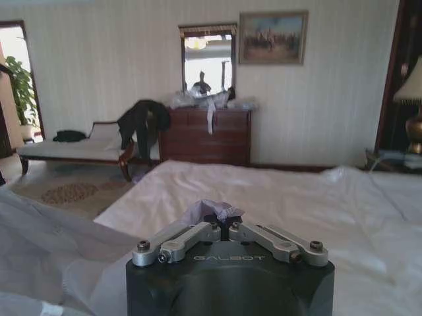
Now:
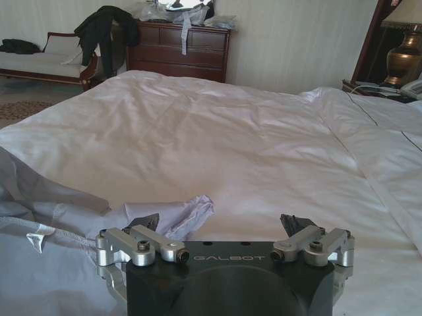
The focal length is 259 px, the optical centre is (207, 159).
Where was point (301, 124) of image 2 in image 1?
[326, 215]
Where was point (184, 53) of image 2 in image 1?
[210, 132]
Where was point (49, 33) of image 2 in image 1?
[94, 123]
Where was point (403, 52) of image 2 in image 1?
[420, 123]
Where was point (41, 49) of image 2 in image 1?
[87, 135]
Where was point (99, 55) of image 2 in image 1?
[135, 141]
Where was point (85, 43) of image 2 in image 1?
[124, 131]
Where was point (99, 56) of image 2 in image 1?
[136, 141]
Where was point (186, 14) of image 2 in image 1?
[211, 100]
